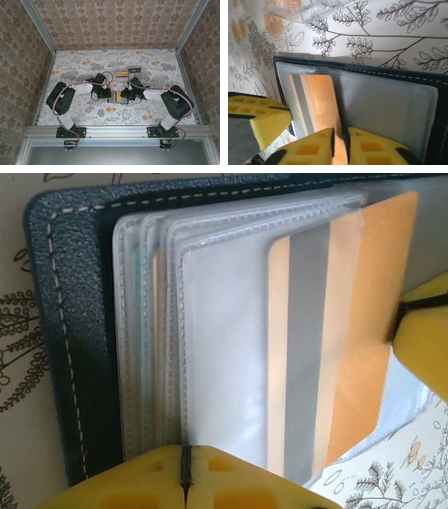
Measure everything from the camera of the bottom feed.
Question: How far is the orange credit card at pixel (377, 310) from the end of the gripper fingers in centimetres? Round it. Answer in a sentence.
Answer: I estimate 7 centimetres.

